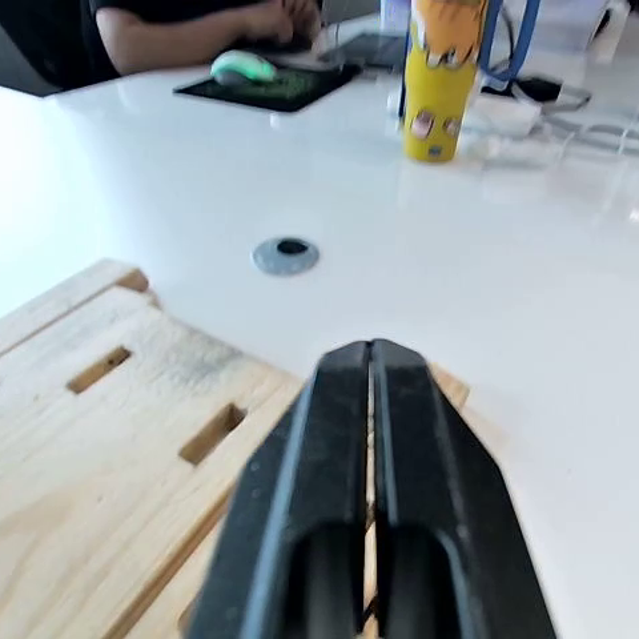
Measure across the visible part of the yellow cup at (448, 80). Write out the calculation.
Actual span ≈ 8.0 cm
Edge pixels: (405, 75), (473, 83)
Span in the image = sqrt((473 - 405)^2 + (83 - 75)^2) = 68 px
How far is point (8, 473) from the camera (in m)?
0.18
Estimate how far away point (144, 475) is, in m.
0.18
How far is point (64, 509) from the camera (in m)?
0.17
